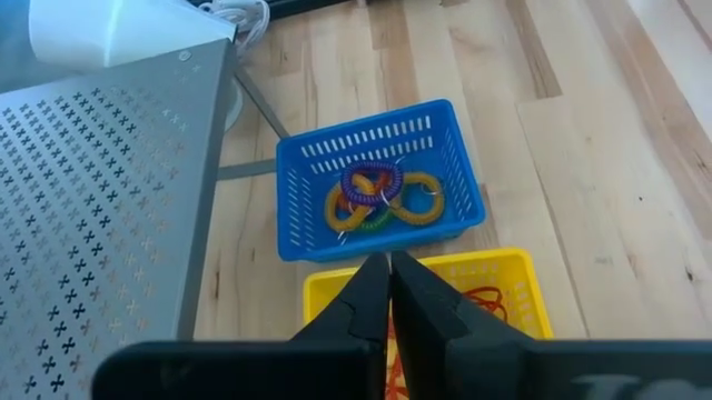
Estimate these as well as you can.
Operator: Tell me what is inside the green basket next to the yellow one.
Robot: The basket next to the yellow one is blue, not green, and it holds colorful coiled rings.
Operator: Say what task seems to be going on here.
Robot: The gripper seems to be picking up or sorting small items between the two baskets.
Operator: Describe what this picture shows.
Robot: A black gripper hangs over a light wooden surface with a blue basket of colorful coiled rings and a yellow basket holding thin red items, next to a gray perforated metal stand with a white object on it.
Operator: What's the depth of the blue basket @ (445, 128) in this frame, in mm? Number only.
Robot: 305
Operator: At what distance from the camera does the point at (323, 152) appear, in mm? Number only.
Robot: 333
